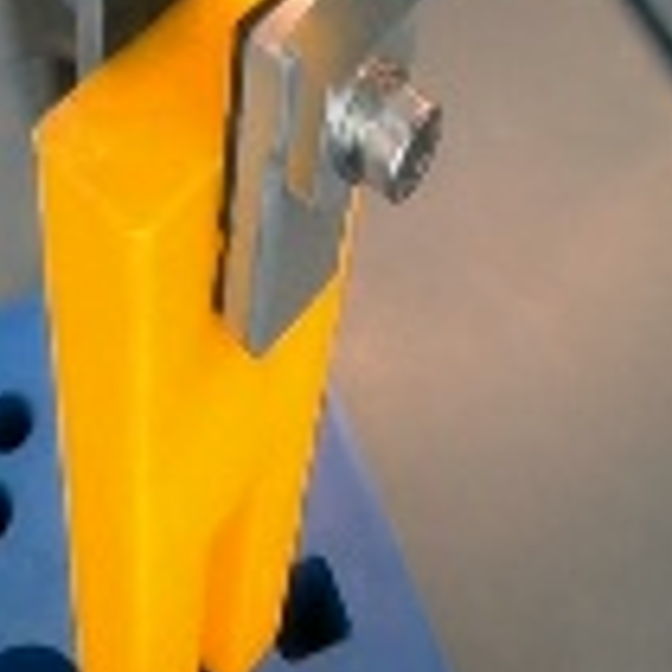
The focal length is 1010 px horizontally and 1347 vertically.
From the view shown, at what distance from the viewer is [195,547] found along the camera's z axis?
0.180 meters

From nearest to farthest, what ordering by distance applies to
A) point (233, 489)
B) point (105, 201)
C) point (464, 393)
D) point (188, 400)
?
point (105, 201), point (188, 400), point (233, 489), point (464, 393)

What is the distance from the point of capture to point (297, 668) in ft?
0.983

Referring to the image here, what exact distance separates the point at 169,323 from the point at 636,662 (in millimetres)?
281

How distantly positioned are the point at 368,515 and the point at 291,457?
132 mm

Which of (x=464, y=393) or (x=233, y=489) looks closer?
(x=233, y=489)

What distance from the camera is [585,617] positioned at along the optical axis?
376 millimetres

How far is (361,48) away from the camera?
4.66 inches

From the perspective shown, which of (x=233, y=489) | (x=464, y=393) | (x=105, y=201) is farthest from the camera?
(x=464, y=393)

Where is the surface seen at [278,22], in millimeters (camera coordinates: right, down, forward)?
(-7, -27, 118)

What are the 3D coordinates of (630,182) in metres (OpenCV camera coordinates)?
(0.126, -0.050, 0.476)

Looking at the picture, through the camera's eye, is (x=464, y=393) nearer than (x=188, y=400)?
No

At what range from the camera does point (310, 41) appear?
11.6 cm

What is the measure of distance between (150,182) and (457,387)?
0.299m

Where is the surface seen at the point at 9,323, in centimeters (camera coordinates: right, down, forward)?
(-11.5, -0.4, 34.3)

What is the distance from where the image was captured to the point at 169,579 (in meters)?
0.177

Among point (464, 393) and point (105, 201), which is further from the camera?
point (464, 393)

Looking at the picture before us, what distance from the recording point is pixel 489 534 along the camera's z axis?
38.7 cm

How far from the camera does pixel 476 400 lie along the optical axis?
41.3 centimetres

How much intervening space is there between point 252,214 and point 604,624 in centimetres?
28.5

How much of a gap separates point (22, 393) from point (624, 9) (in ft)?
1.112

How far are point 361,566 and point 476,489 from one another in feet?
0.292

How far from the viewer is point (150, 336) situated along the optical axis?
0.133 metres
